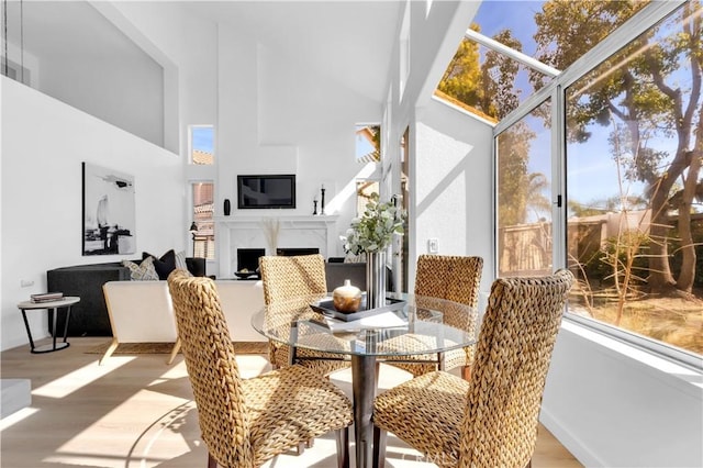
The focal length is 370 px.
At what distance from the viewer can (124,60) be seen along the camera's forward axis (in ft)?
23.3

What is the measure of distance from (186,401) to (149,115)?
6.55m

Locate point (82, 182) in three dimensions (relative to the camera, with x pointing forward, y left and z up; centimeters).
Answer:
(492, 354, 67)

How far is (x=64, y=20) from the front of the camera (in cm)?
570

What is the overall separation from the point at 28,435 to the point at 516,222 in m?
3.37

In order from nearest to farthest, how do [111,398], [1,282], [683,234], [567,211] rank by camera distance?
1. [683,234]
2. [567,211]
3. [111,398]
4. [1,282]

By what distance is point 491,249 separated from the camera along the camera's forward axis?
10.3ft

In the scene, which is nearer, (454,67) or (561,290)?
(561,290)

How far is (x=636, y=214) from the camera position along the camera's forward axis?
1568 millimetres

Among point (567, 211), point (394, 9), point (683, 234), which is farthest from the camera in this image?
point (394, 9)

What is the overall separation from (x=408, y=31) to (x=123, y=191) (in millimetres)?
4704

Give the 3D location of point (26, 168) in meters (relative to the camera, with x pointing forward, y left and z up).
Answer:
(4.04, 3.52, 0.71)

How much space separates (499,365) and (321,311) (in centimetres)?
90

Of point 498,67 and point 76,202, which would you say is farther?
point 76,202

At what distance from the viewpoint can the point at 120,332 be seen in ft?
10.6

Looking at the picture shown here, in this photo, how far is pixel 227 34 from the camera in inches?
293

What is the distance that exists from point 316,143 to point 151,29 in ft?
10.9

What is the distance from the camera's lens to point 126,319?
3.20m

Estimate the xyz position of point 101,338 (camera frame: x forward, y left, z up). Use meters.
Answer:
(3.97, 2.66, -1.12)

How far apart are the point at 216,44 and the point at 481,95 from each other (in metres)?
6.40

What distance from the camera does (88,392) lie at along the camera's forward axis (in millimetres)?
2652

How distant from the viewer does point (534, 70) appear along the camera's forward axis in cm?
246
